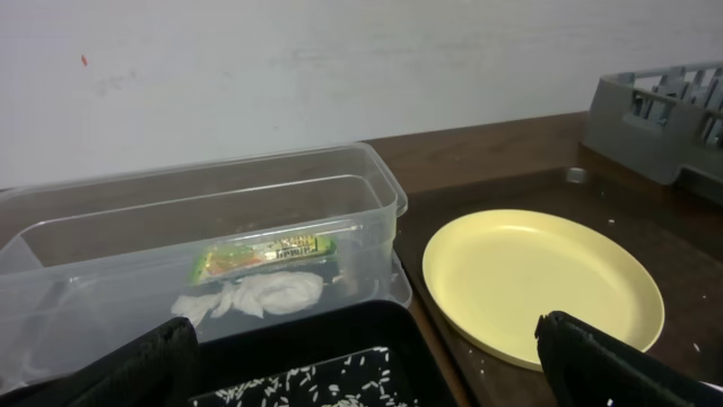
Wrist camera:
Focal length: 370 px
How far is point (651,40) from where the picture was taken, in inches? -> 26.0 in
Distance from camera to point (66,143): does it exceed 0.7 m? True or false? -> false
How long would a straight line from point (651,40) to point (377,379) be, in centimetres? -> 77.6 cm
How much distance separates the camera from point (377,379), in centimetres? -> 25.2 cm
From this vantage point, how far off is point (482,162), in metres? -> 0.535 m
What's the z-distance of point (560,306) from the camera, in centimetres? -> 29.8 cm
